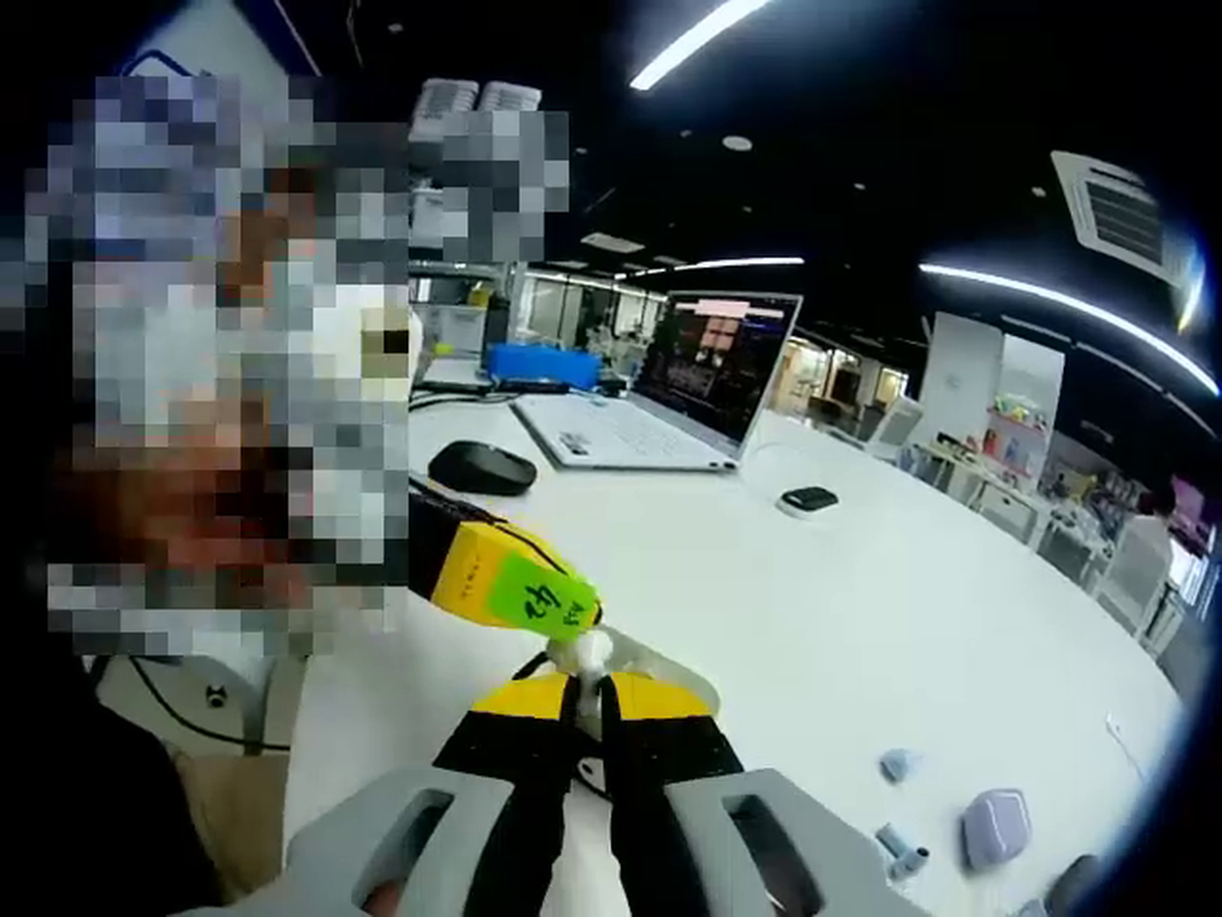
[request] Tell me whether the laptop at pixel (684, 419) has to head closer to the camera or farther from the camera to reach the black mouse.
[reply] Closer.
[request] The black mouse is where the laptop has to end up. Which way does it move, left or right?
[reply] Left.
